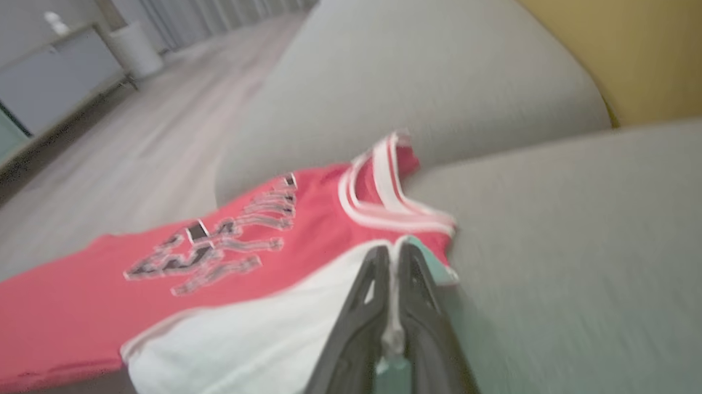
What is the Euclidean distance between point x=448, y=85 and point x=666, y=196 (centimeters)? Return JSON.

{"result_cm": 30.7}

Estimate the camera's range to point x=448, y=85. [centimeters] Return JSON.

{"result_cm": 47.3}

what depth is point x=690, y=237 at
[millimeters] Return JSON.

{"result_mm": 184}

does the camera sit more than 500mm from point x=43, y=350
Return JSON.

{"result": false}

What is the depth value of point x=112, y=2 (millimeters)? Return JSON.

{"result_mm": 2959}

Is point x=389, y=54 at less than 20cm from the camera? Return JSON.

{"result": false}

